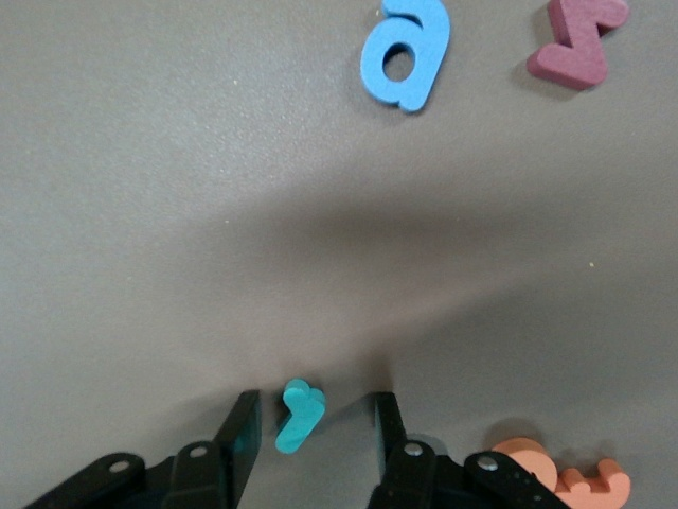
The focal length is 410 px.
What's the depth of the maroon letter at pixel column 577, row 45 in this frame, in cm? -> Around 12.5 cm.
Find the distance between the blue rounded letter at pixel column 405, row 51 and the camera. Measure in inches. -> Roughly 5.1 in.
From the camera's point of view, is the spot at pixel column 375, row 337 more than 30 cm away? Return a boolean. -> False
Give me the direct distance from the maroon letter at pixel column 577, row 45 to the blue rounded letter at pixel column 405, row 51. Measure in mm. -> Just about 52 mm.
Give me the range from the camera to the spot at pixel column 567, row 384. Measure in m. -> Approximately 0.156 m.
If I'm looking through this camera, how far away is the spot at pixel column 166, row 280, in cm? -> Estimated at 14.7 cm.
